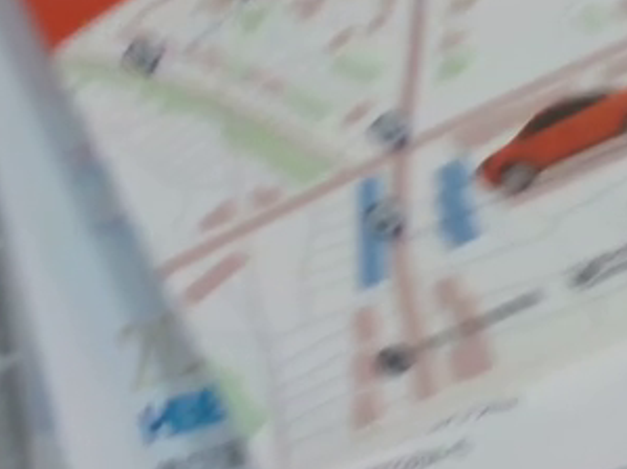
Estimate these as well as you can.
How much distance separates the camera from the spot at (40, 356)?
329 mm.
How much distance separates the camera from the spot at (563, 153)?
333 mm.
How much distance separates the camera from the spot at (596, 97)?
342 mm.
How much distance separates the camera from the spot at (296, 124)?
343 mm.
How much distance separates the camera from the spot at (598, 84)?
344 mm.
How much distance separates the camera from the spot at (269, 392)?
302 mm.
